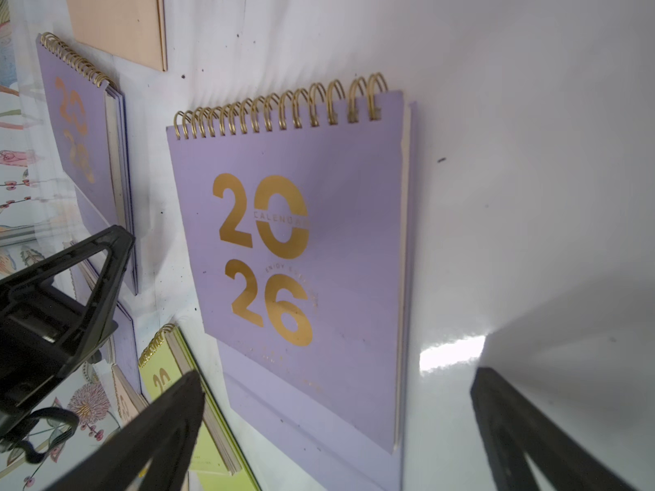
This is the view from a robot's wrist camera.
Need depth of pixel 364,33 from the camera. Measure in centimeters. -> 9.4 cm
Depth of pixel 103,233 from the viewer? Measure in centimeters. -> 19.3 cm
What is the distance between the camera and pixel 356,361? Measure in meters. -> 0.125 m
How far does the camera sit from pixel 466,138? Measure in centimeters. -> 8.5 cm
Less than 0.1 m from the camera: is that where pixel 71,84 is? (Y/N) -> N
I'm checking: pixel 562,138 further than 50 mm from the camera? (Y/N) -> Y
